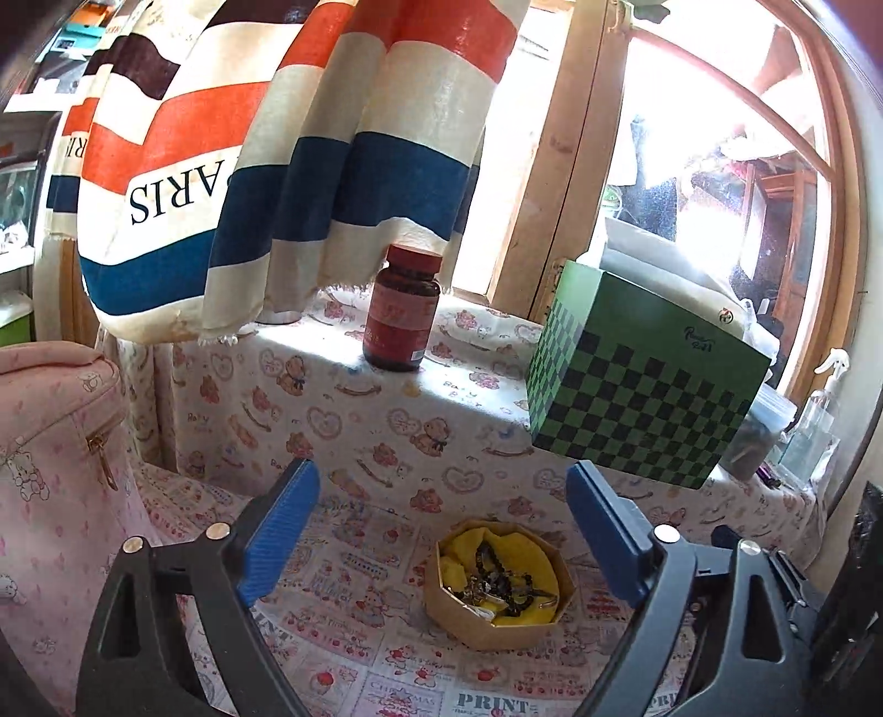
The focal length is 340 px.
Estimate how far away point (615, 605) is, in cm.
24.8
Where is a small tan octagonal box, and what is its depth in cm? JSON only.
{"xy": [476, 633], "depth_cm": 18.7}
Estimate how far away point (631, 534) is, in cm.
6.6
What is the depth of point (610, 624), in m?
0.22
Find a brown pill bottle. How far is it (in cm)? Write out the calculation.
Position in the image: (406, 294)
Endpoints: (387, 369), (417, 248)
Size in the image = sqrt((417 - 387)^2 + (369 - 248)^2) = 125 px
Actual size ≈ 10.3 cm
Distance = focal length * actual size / size in the image = 340 * 10.3 / 125 = 28.0 cm
